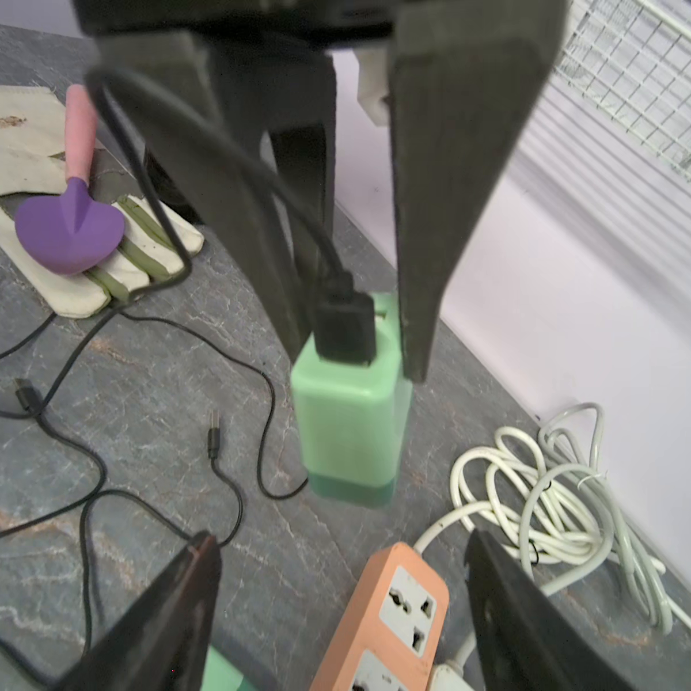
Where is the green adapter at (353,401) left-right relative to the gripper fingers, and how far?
0.3cm to the right
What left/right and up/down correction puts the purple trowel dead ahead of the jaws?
21.4cm to the left, 2.3cm up
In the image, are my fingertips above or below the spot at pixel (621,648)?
Above
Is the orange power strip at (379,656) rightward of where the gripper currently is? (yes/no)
Yes
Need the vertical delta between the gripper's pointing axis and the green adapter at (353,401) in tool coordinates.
3.7cm up
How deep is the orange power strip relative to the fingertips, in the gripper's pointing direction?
5.7cm
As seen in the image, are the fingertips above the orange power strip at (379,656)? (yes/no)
Yes
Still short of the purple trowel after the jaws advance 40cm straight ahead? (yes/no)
No
